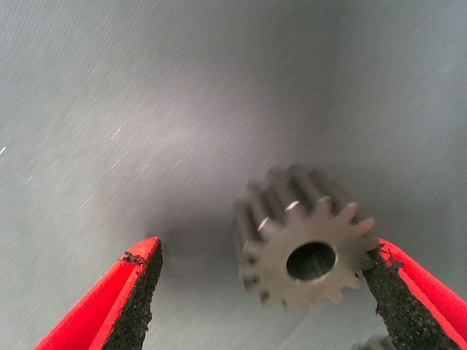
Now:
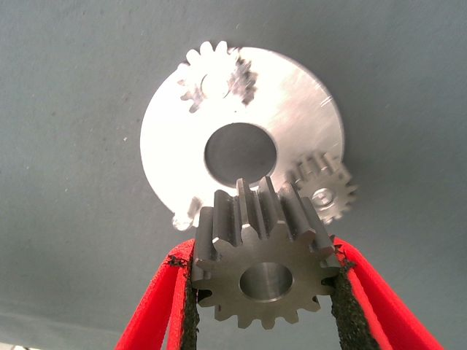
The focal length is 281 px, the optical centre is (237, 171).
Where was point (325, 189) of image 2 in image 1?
out of view
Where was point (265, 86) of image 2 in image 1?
out of view
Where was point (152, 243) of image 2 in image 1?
out of view
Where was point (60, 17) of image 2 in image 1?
out of view
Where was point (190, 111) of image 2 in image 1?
out of view
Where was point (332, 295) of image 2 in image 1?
on the gripper
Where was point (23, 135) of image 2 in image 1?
out of view
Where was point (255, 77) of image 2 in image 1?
out of view
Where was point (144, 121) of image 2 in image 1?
out of view
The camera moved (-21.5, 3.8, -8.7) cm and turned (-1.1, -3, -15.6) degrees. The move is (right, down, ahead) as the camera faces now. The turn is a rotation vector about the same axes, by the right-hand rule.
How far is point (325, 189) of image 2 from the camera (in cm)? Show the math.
Match in image 1: out of view, so can't triangulate
Estimated depth: about 16.8 cm
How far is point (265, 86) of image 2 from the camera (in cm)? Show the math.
Match in image 1: out of view, so can't triangulate
Estimated depth: about 16.8 cm
